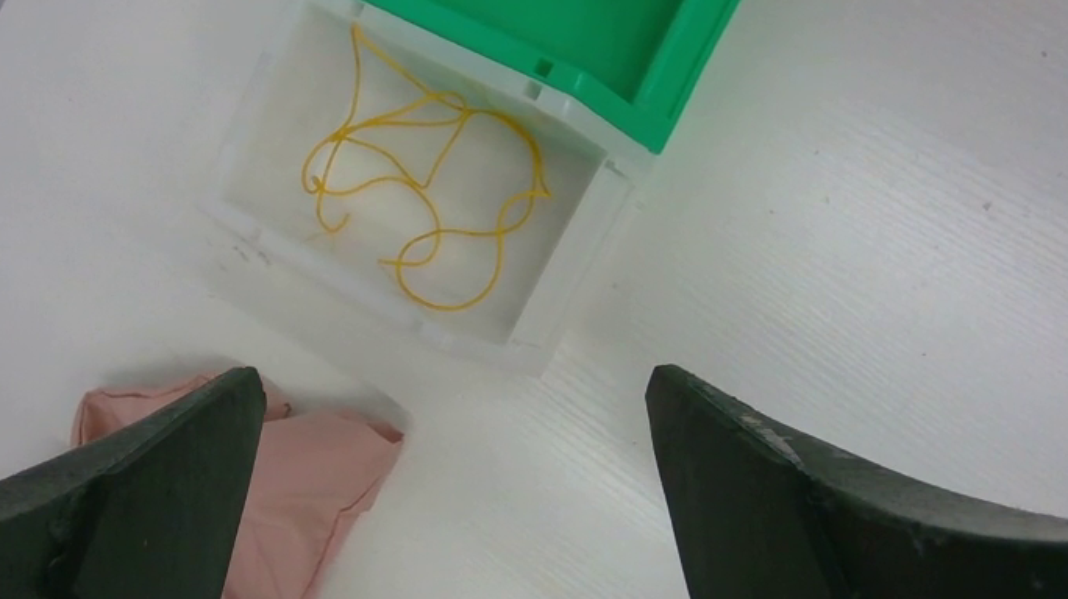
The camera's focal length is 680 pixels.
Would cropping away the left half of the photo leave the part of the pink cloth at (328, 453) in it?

no

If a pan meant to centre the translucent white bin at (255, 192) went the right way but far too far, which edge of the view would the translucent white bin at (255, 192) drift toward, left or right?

right

